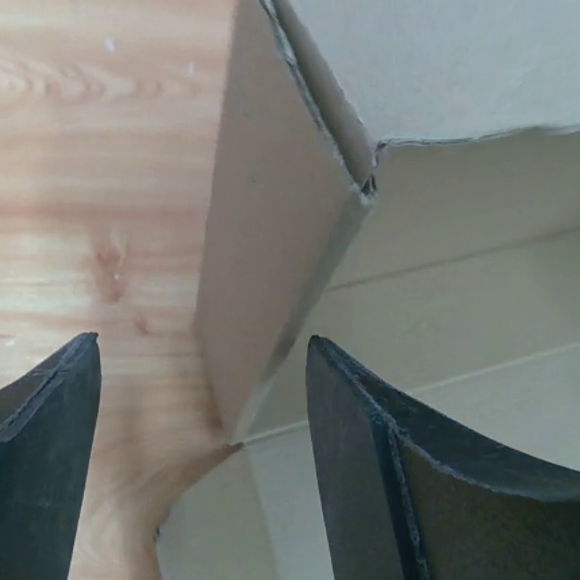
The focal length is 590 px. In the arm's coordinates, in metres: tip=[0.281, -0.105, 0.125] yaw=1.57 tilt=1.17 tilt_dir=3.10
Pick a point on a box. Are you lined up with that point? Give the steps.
Box: at (434, 245)
Where the gripper would land if lowered vertically: (175, 390)
Error right in the picture ≈ 0.117 m
Error up in the picture ≈ 0.066 m
Picture right, in the arm's axes = (cos(yaw), sin(yaw)) = (cos(1.57), sin(1.57)) = (0.001, 1.000)
Picture up, in the arm's axes = (-sin(yaw), cos(yaw)) = (-1.000, 0.001)
Move = error right · picture right + error up · picture up = 0.117 · (0.001, 1.000) + 0.066 · (-1.000, 0.001) = (-0.066, 0.117) m
New position = tip + move = (0.281, -0.105) + (-0.066, 0.117) = (0.215, 0.012) m
Length of the move = √((-0.066)² + 0.117²) = 0.134 m
Lined up (within 0.02 m)? 0.134 ≥ 0.02, so no
